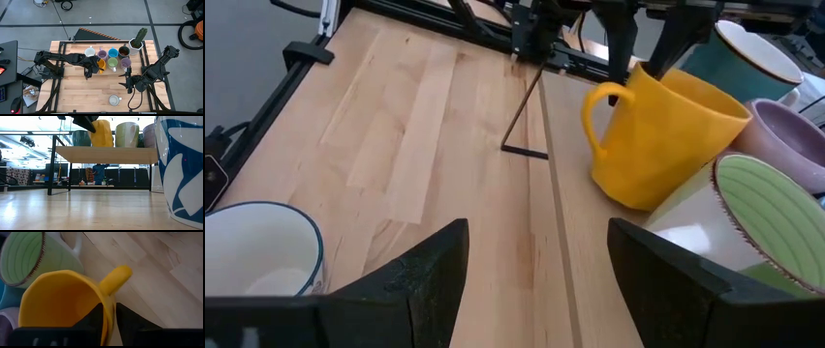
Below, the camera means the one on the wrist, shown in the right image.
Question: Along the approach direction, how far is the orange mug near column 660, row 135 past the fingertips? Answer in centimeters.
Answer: Approximately 12.1 cm.

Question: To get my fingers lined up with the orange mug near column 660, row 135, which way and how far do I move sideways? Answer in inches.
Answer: Right 3.7 in.

